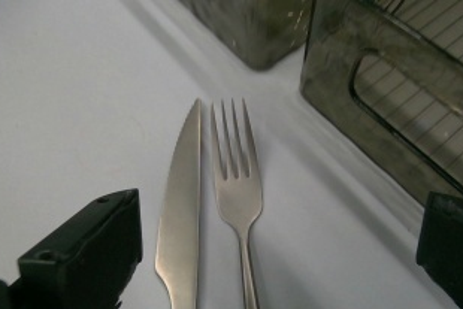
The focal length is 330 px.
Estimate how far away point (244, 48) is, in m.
0.196
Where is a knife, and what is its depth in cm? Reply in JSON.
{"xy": [176, 242], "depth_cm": 16.3}
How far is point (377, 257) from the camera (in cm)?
16.1
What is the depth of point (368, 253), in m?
0.163
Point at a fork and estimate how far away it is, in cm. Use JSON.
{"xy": [236, 178], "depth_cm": 18.0}
